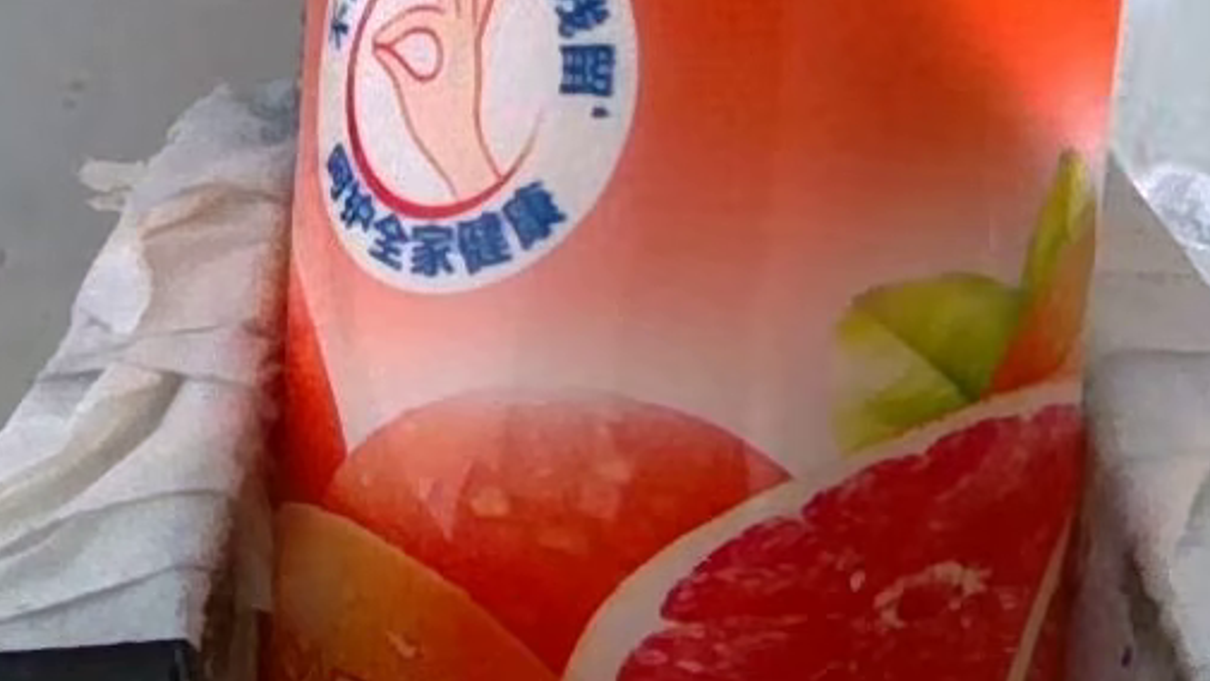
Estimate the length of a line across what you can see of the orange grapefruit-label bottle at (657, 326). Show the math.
True size ≈ 5.0 cm
Edge pixels: (291, 294), (1076, 363)
Apparent size = √((1076 − 291)² + (363 − 294)²) = 788 px
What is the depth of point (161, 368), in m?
0.105
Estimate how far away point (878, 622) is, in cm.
9.2
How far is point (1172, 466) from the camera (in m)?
0.098
